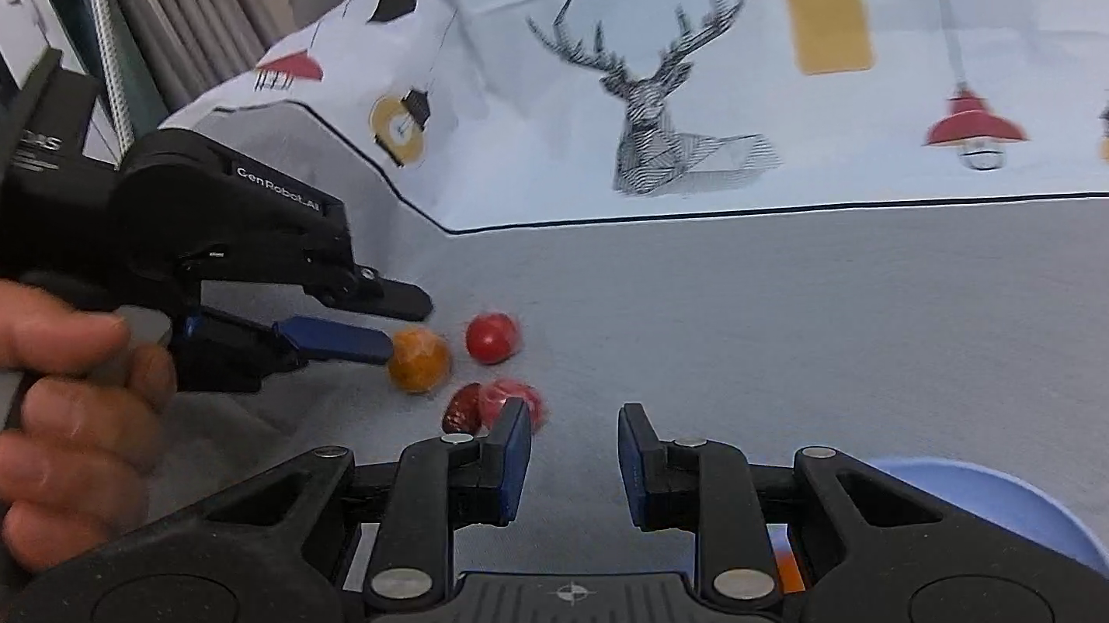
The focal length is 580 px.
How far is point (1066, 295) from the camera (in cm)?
23.0
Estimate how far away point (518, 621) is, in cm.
5.2
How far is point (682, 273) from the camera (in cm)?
34.6
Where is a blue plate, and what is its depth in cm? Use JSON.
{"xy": [1046, 517], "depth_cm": 15.0}
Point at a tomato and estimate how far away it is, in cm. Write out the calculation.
Position in the image: (493, 338)
Opposite edges: (465, 344), (521, 333)
Apparent size = √((521 − 465)² + (344 − 333)²) = 57 px
Actual size ≈ 3.3 cm
Distance = focal length × actual size / apparent size = 580 × 3.3 / 57 = 33.6 cm
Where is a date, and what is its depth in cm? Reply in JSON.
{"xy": [464, 407], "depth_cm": 29.8}
